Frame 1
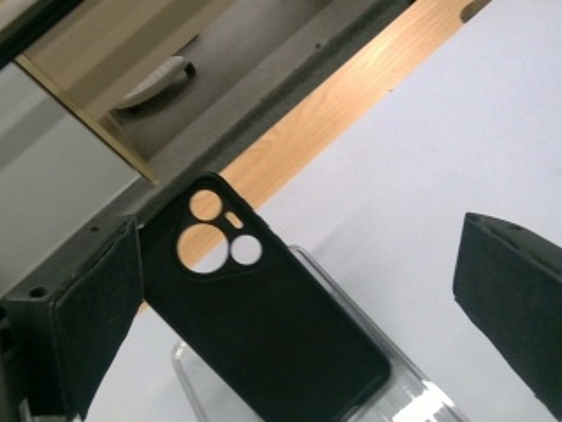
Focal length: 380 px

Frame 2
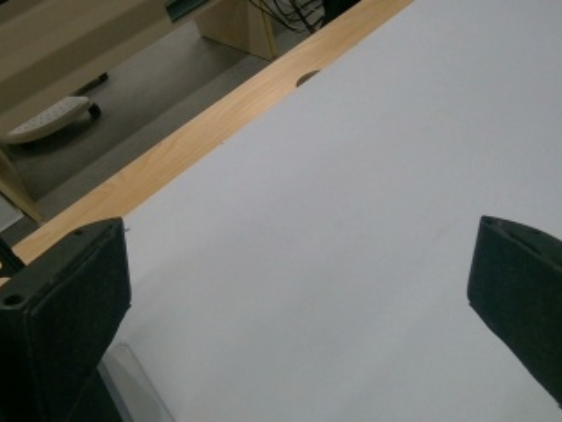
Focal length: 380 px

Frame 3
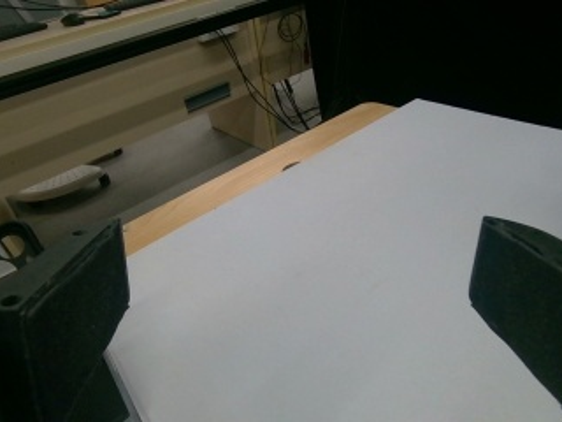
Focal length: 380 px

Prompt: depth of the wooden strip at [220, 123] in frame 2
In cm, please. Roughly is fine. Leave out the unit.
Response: 44

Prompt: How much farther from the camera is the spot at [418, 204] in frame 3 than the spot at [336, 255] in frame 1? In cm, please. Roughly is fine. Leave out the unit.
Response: 12

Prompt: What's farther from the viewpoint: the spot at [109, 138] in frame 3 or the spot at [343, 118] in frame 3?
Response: spot at [109, 138] in frame 3

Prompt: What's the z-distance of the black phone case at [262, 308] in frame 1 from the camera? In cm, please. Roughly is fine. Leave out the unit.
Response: 22

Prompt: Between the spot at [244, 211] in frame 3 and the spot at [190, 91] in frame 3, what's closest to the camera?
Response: spot at [244, 211] in frame 3

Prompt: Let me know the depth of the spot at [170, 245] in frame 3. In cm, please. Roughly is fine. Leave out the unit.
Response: 42

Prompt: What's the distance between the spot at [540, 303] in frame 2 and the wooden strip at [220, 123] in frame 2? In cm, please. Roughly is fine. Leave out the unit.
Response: 40

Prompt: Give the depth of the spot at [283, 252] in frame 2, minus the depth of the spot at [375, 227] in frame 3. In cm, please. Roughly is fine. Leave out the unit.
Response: -12

